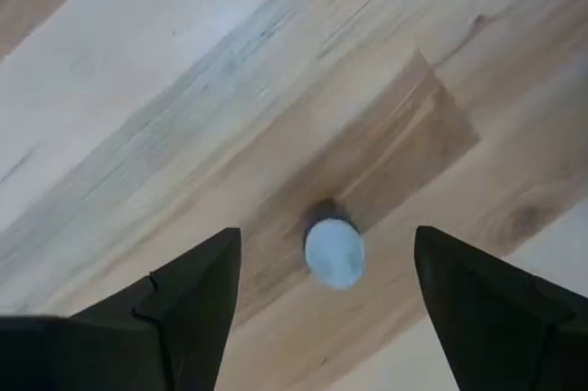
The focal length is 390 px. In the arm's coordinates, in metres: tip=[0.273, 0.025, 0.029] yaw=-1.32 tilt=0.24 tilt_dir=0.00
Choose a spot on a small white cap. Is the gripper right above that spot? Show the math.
Small white cap: pixel (334, 245)
Going straight down, the gripper lands at: (324, 232)
Error right in the image: about 0.003 m
Error up in the image: about -0.004 m
Image right, in the arm's axes = (cos(yaw), sin(yaw)) = (cos(-1.32), sin(-1.32)) = (0.248, -0.969)
Image up, in the arm's axes = (-sin(yaw), cos(yaw)) = (0.969, 0.248)
Move = error right * image right + error up * image up = 0.003 * (0.248, -0.969) + (-0.004) * (0.969, 0.248) = (-0.003, -0.004) m
New position = tip + move = (0.273, 0.025) + (-0.003, -0.004) = (0.270, 0.021) m
Length of the move = sqrt((-0.003)^2 + (-0.004)^2) = 0.005 m
Lined up (within 0.02 m)? 0.005 < 0.02, so yes
